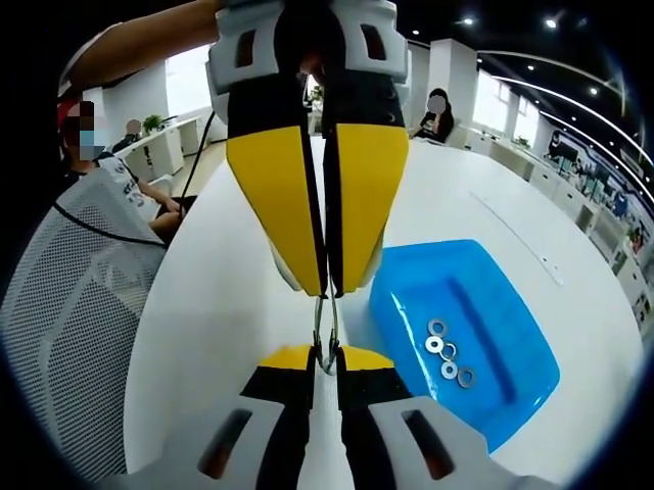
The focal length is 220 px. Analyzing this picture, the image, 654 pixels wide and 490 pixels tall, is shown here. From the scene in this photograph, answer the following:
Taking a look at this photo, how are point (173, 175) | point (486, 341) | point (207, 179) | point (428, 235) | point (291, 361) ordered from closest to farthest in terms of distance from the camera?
point (291, 361) < point (486, 341) < point (428, 235) < point (207, 179) < point (173, 175)

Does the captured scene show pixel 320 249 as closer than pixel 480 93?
Yes

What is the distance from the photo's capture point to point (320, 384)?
0.134 meters

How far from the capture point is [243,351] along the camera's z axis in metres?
0.149

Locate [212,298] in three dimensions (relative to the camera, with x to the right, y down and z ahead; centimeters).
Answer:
(-11.5, 4.8, 18.5)

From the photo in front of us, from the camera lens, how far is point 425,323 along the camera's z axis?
0.566 feet

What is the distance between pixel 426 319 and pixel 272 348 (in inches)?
5.35

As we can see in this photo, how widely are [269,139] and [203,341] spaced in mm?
173

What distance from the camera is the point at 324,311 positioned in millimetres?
184

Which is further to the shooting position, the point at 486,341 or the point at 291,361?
the point at 486,341

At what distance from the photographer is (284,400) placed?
6.0 cm

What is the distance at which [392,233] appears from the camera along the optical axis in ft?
0.898

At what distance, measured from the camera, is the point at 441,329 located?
0.166 m

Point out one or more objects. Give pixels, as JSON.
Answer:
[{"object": "blue tray", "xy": [511, 338]}]

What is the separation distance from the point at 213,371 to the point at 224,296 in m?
0.076

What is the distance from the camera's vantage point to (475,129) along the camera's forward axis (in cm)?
332.7

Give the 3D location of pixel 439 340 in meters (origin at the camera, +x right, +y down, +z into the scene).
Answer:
(0.094, 0.078, 0.156)

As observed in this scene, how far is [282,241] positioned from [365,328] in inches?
5.55
